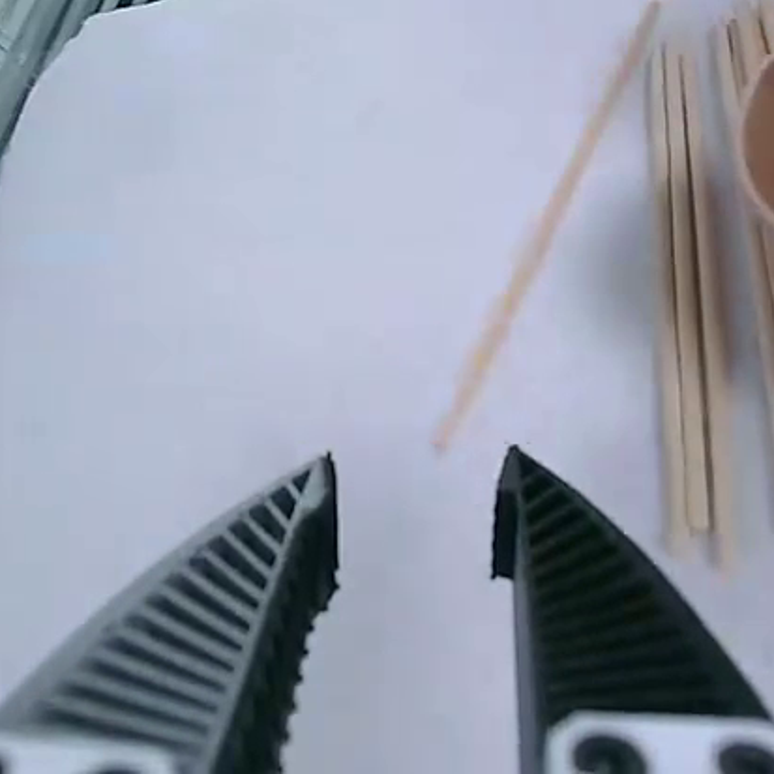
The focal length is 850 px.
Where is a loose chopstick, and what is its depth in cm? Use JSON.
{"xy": [544, 231], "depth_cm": 30.4}
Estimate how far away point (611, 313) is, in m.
0.281
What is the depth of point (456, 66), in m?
0.357
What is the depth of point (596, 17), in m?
0.333
